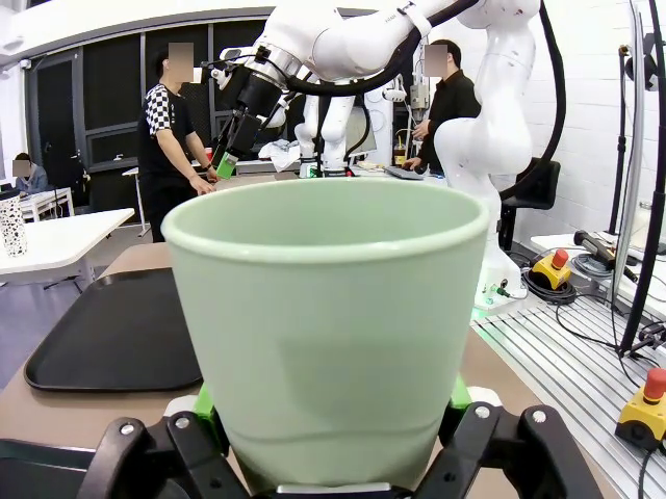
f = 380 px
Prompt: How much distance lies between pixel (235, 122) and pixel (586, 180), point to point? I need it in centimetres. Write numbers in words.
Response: two hundred eighty-eight centimetres

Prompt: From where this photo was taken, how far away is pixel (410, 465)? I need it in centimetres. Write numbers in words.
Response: ten centimetres

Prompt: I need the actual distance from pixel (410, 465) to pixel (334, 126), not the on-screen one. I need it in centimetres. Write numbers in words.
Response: one hundred seventy-nine centimetres

